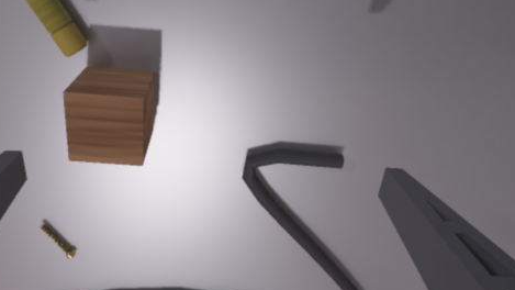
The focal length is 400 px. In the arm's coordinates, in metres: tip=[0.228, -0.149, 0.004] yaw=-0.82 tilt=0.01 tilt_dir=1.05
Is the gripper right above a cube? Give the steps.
Cube: at (110, 115)
Where the gripper would land: (206, 89)
Gap right in the image ≈ -0.034 m
Gap up in the image ≈ -0.001 m
Image right, in the arm's axes = (cos(yaw), sin(yaw)) = (cos(-0.82), sin(-0.82)) = (0.682, -0.731)
Image up, in the arm's axes = (-sin(yaw), cos(yaw)) = (0.731, 0.682)
Move = gap right · image right + gap up · image up = -0.034 · (0.682, -0.731) + (-0.001) · (0.731, 0.682) = (-0.024, 0.024) m
Goal = tip + move = (0.228, -0.149) + (-0.024, 0.024) = (0.204, -0.125) m
Length of the move = √((-0.024)² + 0.024²) = 0.034 m
Lined up (within 0.02 m)? 0.034 ≥ 0.02, so no
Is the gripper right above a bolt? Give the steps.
Bolt: at (58, 242)
Where the gripper would land: (206, 89)
Gap right in the image ≈ -0.071 m
Gap up in the image ≈ -0.085 m
Image right, in the arm's axes = (cos(yaw), sin(yaw)) = (cos(-0.82), sin(-0.82)) = (0.682, -0.731)
Image up, in the arm's axes = (-sin(yaw), cos(yaw)) = (0.731, 0.682)
Move = gap right · image right + gap up · image up = -0.071 · (0.682, -0.731) + (-0.085) · (0.731, 0.682) = (-0.111, -0.006) m
Goal = tip + move = (0.228, -0.149) + (-0.111, -0.006) = (0.117, -0.155) m
Length of the move = √((-0.111)² + (-0.006)²) = 0.111 m
Lined up (within 0.02 m)? 0.111 ≥ 0.02, so no
